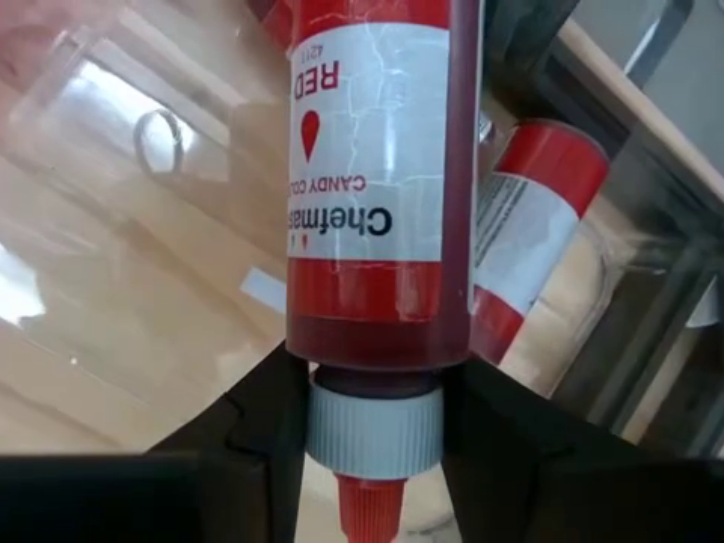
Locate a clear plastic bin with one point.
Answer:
(38, 227)

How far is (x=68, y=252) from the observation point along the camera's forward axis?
14.2 centimetres

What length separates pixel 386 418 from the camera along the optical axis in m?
0.080

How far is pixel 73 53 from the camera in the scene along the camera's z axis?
0.452 ft

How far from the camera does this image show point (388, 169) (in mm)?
75

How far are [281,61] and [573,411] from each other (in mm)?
172

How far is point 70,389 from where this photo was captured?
0.146 meters

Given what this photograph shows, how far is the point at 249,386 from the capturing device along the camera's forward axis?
7.8 centimetres

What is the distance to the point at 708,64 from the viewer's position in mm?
227

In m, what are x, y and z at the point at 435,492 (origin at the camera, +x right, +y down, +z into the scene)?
(0.028, 0.086, 0.192)

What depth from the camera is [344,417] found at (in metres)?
0.080

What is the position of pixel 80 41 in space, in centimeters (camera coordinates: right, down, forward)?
(-8.3, -6.8, 13.8)

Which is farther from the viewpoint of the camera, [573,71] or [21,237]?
[573,71]

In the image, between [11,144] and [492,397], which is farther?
[11,144]

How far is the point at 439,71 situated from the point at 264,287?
10.4 cm

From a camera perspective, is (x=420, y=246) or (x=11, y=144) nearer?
(x=420, y=246)

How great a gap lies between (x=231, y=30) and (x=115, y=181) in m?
0.060
